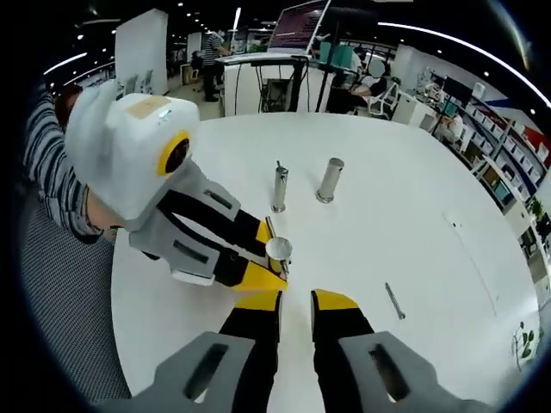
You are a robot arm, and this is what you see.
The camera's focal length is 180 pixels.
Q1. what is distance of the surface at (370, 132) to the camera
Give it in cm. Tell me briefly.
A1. The distance from the camera to the surface at (370, 132) is 47.3 cm.

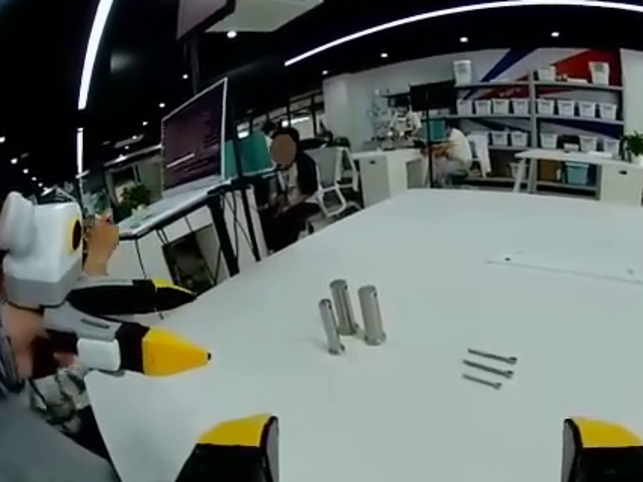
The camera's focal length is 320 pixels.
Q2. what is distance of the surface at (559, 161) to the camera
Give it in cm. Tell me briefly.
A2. The distance from the camera to the surface at (559, 161) is 362.3 cm.

